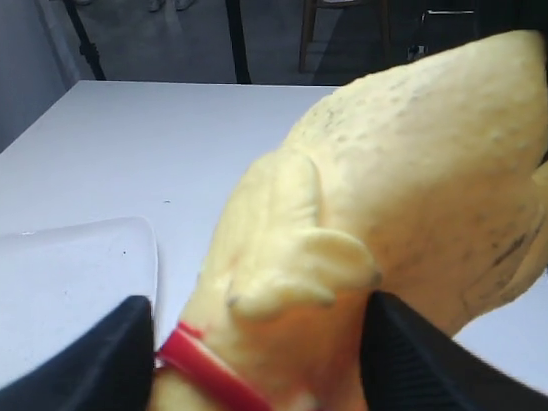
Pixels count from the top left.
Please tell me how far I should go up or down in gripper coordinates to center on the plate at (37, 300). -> 7 in down.
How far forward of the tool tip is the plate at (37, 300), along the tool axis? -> 13 in.
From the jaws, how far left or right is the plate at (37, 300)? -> 8 in left.
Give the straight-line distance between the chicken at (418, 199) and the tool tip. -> 2 in.
